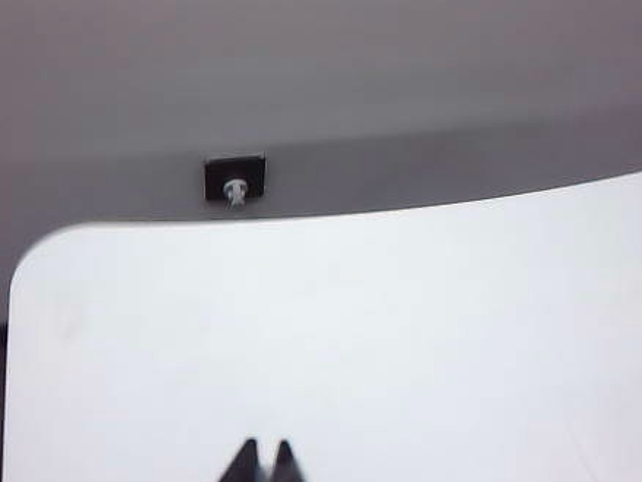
Query: Give a pixel on the small dark wall fitting, and its distance along the optical axis in inches.
Result: (236, 178), 39.5 inches
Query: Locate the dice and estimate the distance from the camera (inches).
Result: No dice in view, so I can't say.
Query: Range to the point at (242, 290)?
Result: 19.1 inches.
Query: Which of the point at (436, 384) and the point at (2, 142) is at the front, depth-wise?
Result: The point at (436, 384).
